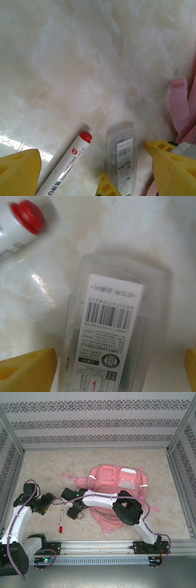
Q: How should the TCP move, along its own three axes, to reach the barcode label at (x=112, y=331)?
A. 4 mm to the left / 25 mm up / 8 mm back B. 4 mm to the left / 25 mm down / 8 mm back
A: A
